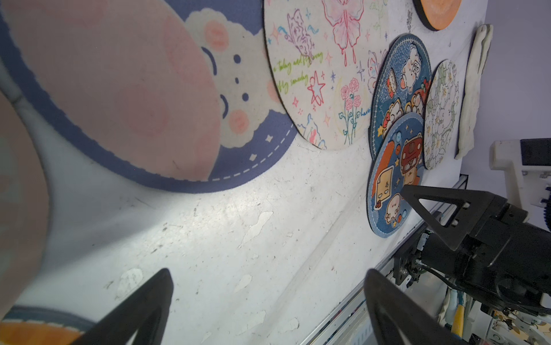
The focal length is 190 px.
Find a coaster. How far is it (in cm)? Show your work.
Location: (399, 168)
Edges: (375, 233), (418, 115)
Size in pixels = sqrt((418 - 375)^2 + (233 - 115)^2) = 126 px
Physical size: about 18.1 cm
Distance = focal length * physical size / size in pixels = 190 * 18.1 / 126 = 27.3 cm
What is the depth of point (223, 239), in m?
0.15
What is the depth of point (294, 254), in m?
0.19
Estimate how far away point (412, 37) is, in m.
0.25
